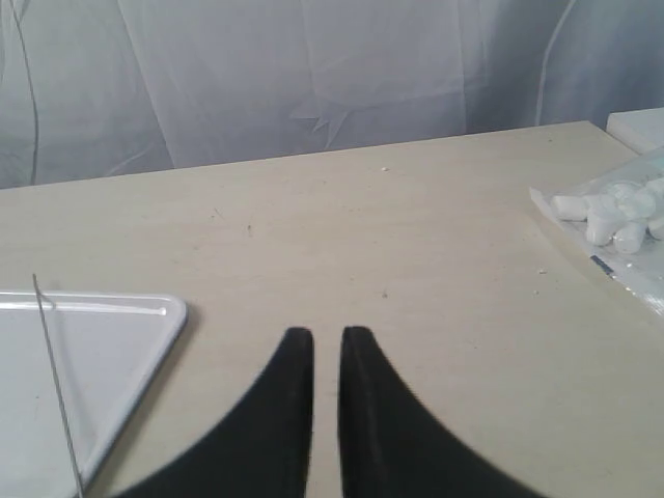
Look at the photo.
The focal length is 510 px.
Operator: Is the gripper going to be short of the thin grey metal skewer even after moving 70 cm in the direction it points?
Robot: No
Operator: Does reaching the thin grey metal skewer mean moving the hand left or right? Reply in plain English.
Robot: Left, no doubt.
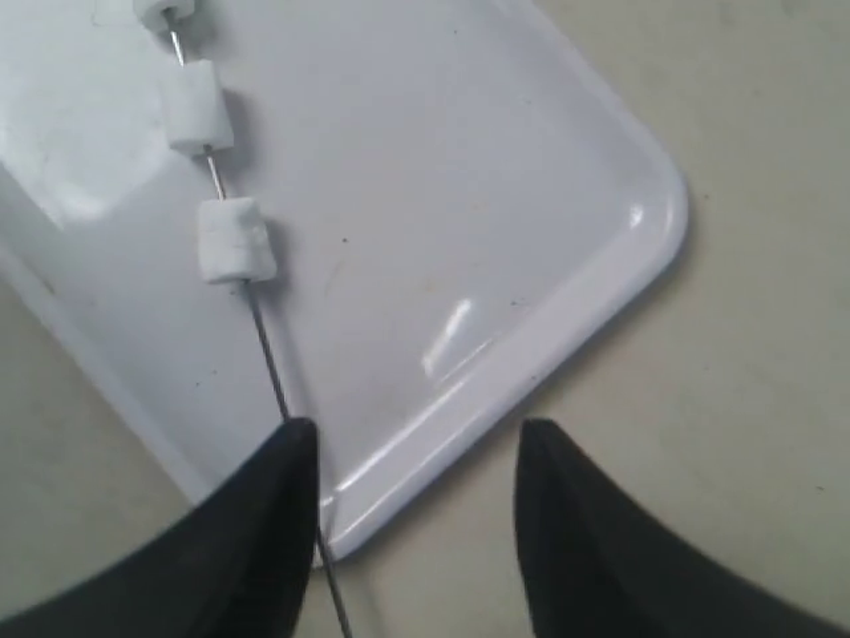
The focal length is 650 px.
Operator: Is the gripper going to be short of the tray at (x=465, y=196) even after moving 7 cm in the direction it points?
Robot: Yes
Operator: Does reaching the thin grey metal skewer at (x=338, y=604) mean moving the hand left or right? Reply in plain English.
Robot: Left, no doubt.
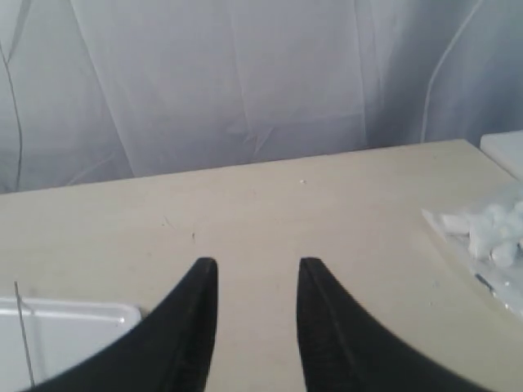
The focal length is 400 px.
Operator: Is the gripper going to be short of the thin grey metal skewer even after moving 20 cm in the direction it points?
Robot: Yes
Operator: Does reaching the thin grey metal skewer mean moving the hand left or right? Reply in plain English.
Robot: Left, no doubt.
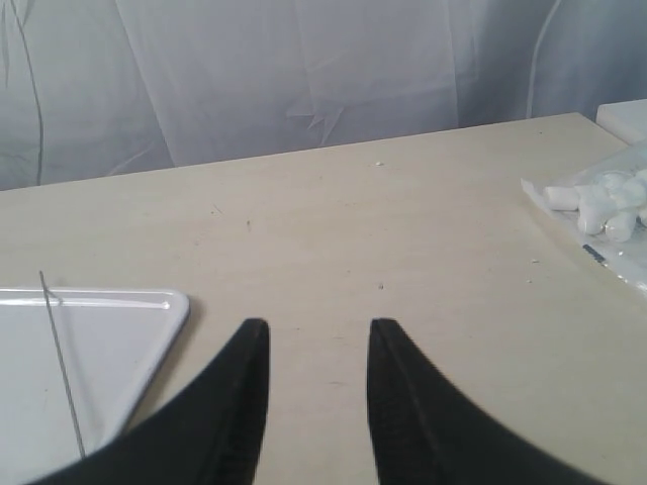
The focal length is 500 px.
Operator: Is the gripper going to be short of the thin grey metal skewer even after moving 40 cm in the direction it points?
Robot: No
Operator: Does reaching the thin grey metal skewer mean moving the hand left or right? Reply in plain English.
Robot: Left, no doubt.
